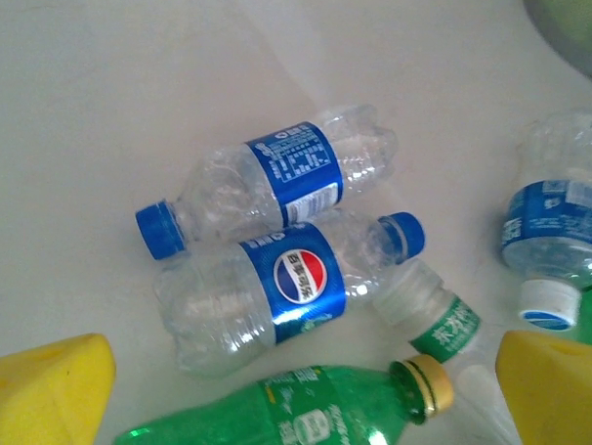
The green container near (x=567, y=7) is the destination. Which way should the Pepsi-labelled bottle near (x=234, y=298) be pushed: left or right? right
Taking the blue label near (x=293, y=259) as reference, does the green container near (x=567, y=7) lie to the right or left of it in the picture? right
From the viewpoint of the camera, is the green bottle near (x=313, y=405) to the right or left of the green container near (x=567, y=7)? left
